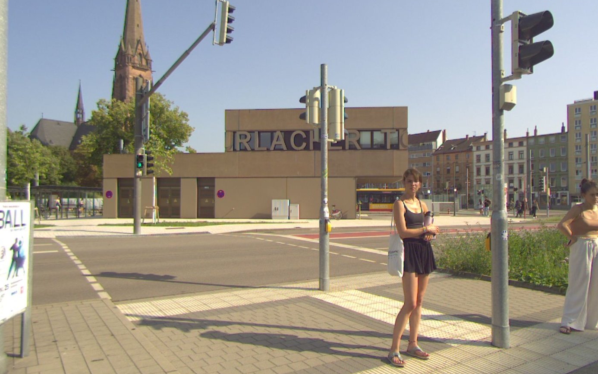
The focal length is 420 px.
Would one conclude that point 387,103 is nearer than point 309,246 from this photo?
No

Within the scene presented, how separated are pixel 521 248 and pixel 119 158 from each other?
29003mm

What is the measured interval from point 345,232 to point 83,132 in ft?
245

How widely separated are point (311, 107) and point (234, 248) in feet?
18.0

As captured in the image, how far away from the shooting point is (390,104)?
2928cm

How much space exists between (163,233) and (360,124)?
17206 millimetres

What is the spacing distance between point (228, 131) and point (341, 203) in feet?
31.0

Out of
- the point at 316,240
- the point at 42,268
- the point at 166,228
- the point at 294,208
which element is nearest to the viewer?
the point at 316,240

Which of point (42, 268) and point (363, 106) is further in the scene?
point (363, 106)

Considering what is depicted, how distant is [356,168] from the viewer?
2946 cm

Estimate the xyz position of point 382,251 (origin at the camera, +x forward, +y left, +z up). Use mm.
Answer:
(3960, -785, -583)

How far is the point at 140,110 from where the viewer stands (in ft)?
61.7

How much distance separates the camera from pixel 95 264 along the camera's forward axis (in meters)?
8.53

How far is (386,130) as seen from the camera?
29.2 m

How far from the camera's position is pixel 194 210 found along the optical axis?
101 ft

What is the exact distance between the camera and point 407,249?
387 centimetres

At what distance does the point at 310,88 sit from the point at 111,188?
28069mm

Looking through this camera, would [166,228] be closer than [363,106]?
Yes

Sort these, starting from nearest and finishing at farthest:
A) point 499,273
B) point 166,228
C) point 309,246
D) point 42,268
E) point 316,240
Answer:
point 316,240 < point 499,273 < point 42,268 < point 309,246 < point 166,228

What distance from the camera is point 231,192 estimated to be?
30.3 m

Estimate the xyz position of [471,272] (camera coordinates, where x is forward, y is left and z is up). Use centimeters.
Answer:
(785, -323, -153)

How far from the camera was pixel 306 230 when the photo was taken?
56.7 ft

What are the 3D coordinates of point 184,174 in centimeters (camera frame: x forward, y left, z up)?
(3070, 817, 86)
